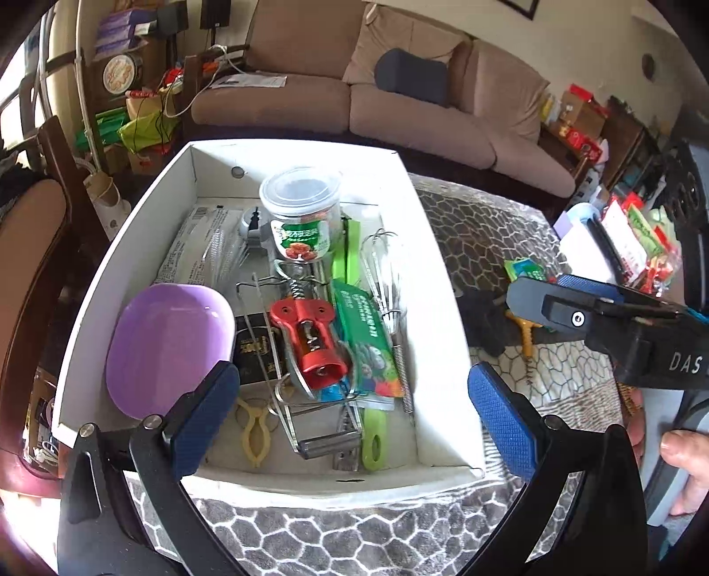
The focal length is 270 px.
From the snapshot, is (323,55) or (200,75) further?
(323,55)

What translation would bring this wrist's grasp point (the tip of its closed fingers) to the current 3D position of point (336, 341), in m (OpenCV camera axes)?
(-0.013, 0.014, 0.102)

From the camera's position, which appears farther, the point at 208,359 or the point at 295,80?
the point at 295,80

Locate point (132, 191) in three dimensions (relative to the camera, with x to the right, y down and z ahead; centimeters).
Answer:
(-102.7, -43.9, 91.1)

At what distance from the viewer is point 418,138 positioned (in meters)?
0.898

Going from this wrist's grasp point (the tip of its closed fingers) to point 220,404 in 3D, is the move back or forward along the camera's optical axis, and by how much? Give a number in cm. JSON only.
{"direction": "back", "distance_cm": 4.4}

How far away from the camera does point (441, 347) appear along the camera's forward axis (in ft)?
0.704

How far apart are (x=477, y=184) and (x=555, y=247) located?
0.655 meters

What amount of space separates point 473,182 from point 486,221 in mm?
685

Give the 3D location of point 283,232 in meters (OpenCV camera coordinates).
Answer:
(-0.072, -0.055, 0.274)

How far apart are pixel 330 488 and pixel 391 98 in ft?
4.073

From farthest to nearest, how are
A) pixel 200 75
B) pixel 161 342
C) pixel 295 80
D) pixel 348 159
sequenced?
1. pixel 295 80
2. pixel 200 75
3. pixel 348 159
4. pixel 161 342

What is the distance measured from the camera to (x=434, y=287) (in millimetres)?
238

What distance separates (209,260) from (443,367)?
0.814 feet

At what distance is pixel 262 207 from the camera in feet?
1.016

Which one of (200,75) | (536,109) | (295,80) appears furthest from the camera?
(536,109)

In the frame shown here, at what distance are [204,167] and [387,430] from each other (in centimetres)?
42.0

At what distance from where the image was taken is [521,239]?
0.502 meters

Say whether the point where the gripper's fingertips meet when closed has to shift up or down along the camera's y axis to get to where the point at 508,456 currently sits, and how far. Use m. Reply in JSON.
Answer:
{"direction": "down", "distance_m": 0.021}

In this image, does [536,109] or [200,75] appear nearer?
[200,75]

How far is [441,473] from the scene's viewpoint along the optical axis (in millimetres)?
140

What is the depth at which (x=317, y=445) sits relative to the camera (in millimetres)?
172

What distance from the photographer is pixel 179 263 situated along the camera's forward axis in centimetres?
27.2

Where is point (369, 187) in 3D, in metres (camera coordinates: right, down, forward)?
(0.026, -0.150, 0.401)

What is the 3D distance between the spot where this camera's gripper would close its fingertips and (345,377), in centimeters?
9.1

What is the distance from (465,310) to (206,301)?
309 mm

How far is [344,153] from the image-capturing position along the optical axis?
0.350m
